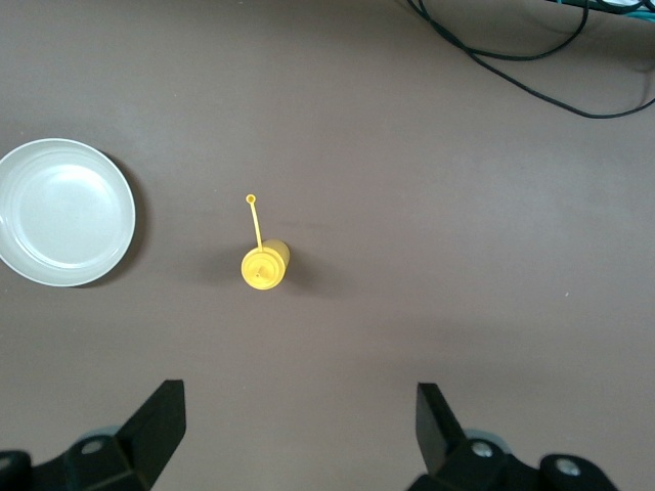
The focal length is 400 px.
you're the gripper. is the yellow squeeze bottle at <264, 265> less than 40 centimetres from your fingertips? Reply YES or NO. YES.
